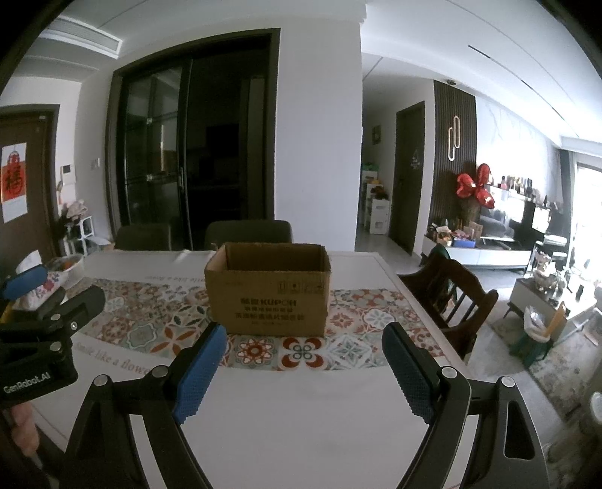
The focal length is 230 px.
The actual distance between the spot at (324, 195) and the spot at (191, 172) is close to 1.07 metres.
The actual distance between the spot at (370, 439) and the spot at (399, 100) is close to 3.92 metres.
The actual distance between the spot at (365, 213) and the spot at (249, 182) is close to 2.57 metres.
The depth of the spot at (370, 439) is 0.24 metres.
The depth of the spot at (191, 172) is 1.60 metres.
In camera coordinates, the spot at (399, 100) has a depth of 2.75 metres.
